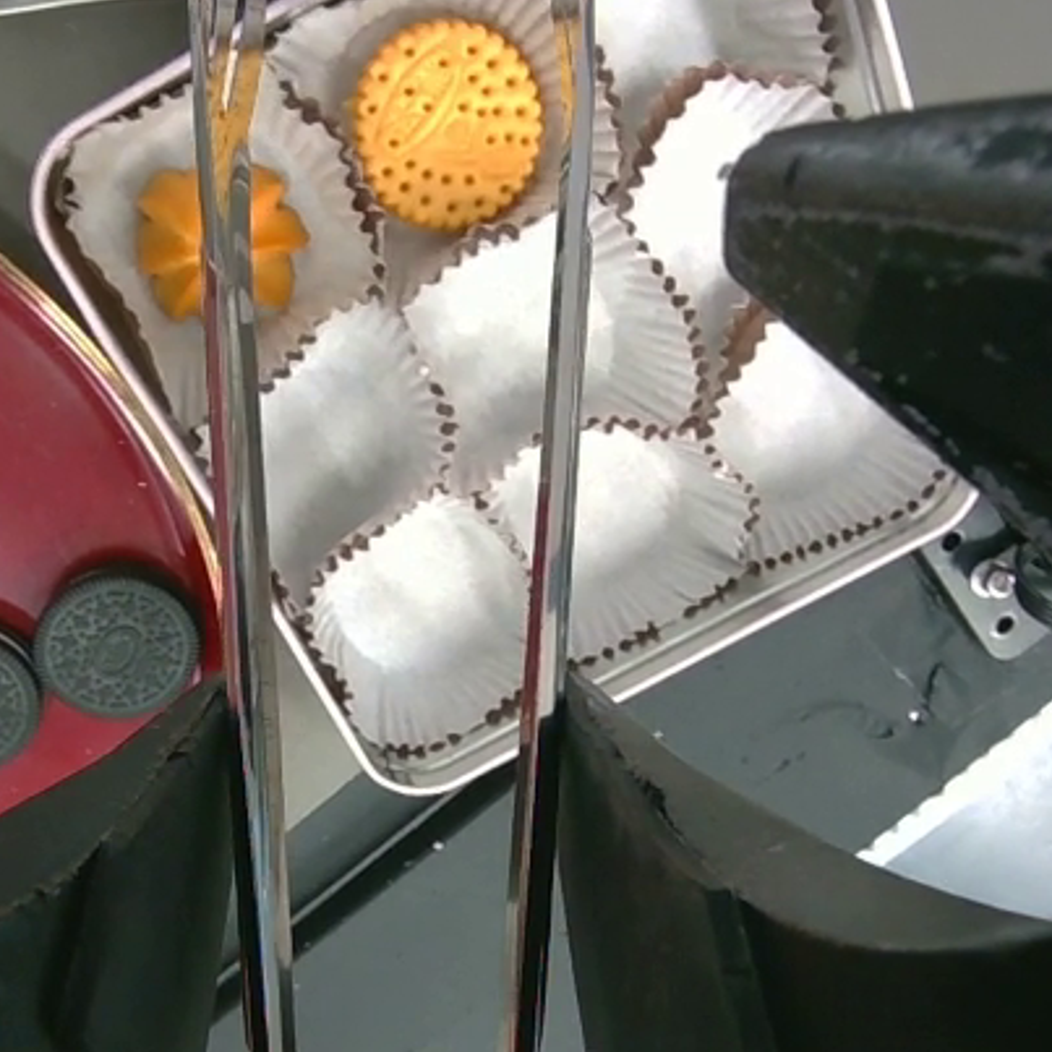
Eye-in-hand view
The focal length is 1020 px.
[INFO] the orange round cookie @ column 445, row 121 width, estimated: 1.8 in.
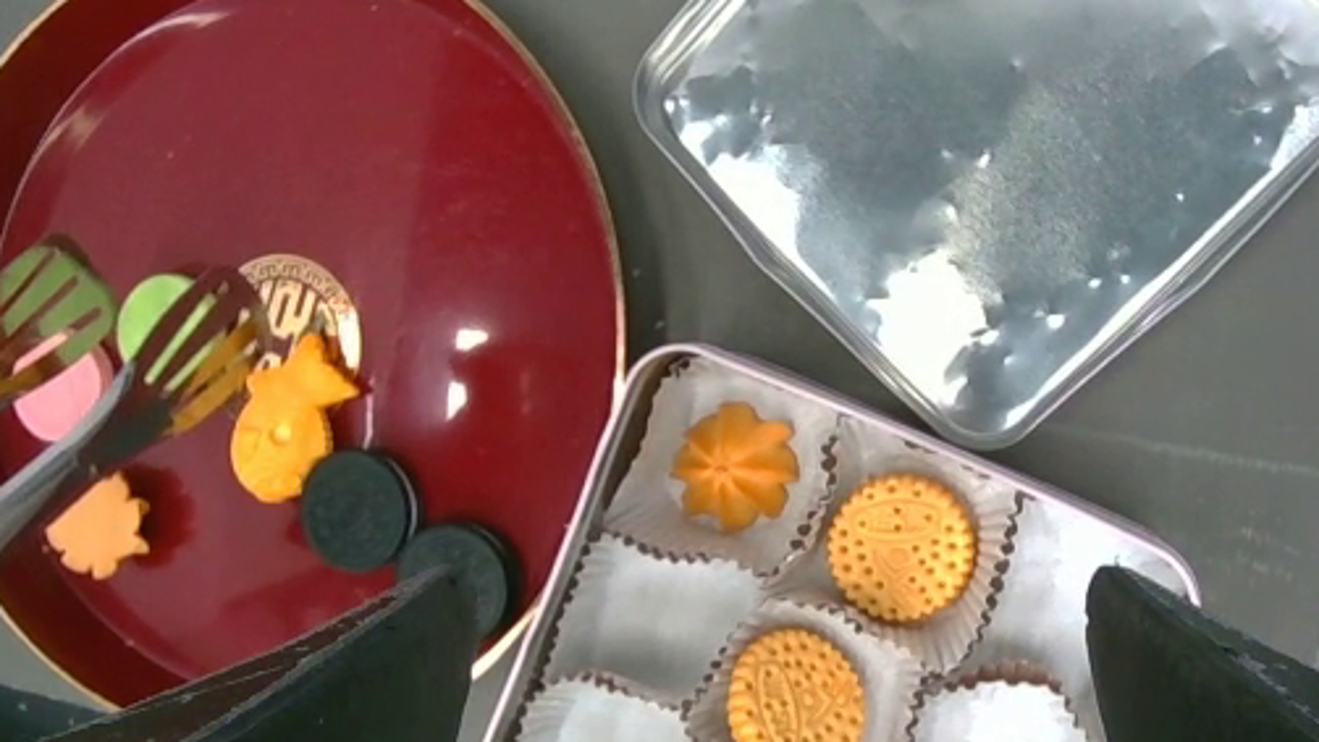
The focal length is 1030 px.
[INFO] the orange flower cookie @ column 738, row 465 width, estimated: 1.5 in.
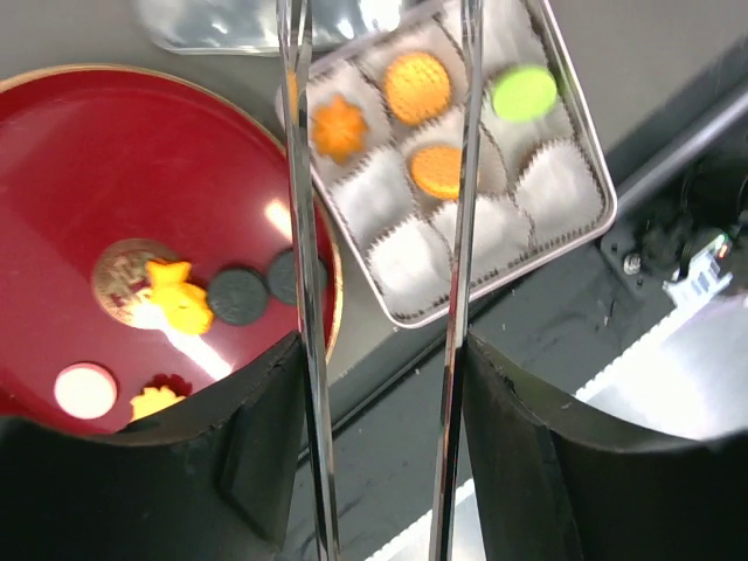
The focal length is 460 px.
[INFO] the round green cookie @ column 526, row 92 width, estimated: 1.8 in.
